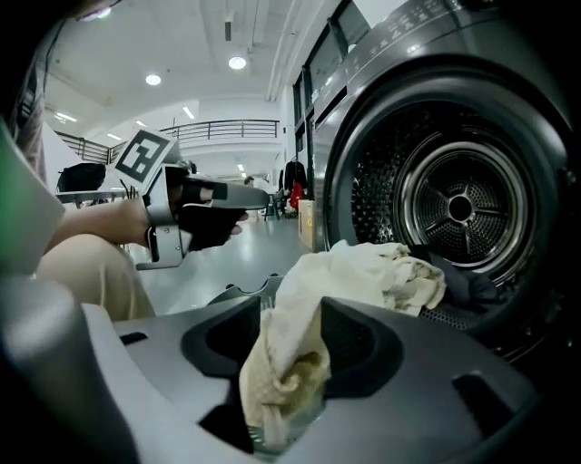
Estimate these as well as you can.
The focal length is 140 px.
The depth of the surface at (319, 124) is 36 centimetres.
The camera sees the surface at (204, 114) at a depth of 399 centimetres.
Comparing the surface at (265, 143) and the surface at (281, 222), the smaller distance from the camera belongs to the surface at (281, 222).
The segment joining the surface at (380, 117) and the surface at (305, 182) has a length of 329 centimetres.
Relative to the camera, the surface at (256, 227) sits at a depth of 271 centimetres.
